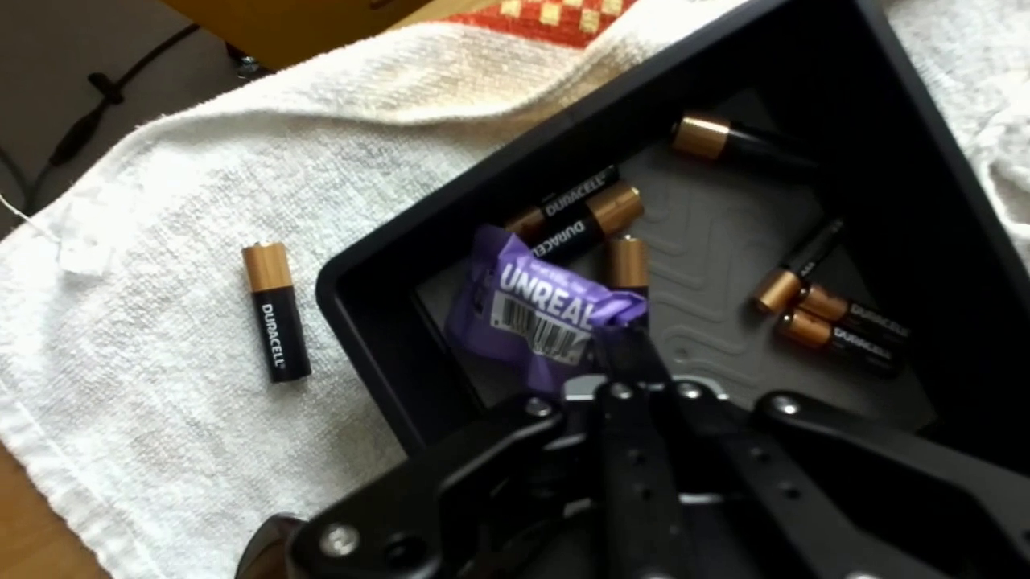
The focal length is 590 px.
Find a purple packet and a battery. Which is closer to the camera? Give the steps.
Purple packet: pixel (527, 310), depth ≈ 17.5 cm
Battery: pixel (266, 262), depth ≈ 20.0 cm
Compare the depths: 17.5 < 20.0
Answer: purple packet
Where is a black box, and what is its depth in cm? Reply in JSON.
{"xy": [806, 51], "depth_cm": 17.3}
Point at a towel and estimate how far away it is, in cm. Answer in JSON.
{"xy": [170, 449], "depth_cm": 21.7}
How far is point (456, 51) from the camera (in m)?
0.20
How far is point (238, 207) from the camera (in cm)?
20.9
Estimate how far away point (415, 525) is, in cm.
8.9
